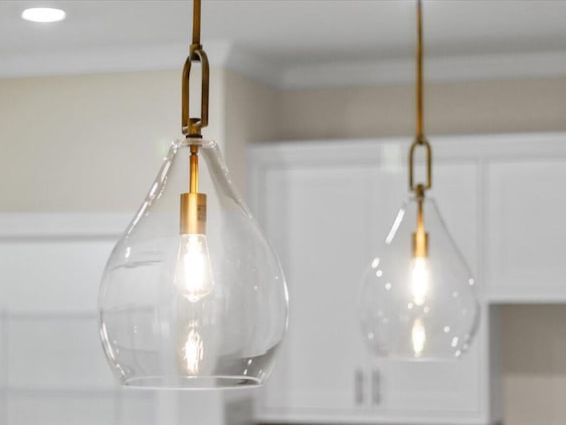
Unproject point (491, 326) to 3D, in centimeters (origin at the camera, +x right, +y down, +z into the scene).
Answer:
(75, 41, 566)

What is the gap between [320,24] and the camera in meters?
5.03

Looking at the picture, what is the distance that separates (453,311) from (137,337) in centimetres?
160

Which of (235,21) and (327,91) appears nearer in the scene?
(235,21)

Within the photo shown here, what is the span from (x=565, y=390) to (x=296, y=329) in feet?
3.43

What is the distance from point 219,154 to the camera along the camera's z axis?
6.63 ft

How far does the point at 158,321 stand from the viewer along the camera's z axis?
1836 mm

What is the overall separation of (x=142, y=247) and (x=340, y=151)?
3909 millimetres

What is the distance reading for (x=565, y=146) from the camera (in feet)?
17.9

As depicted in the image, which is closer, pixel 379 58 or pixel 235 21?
pixel 235 21

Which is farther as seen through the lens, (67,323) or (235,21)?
(67,323)

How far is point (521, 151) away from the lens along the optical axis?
551 centimetres

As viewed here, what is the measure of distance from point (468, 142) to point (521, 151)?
0.19 metres

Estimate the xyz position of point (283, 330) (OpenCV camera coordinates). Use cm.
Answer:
(0, 15, 193)

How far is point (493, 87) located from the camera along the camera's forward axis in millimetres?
6008

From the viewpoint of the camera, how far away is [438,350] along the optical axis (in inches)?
133

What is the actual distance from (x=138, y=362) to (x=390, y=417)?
3.78m

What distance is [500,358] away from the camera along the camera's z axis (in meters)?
5.94

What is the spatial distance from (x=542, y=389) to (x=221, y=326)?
4.26 metres

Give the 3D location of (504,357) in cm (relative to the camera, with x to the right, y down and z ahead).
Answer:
(84, 55, 596)

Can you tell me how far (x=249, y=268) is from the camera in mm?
1887
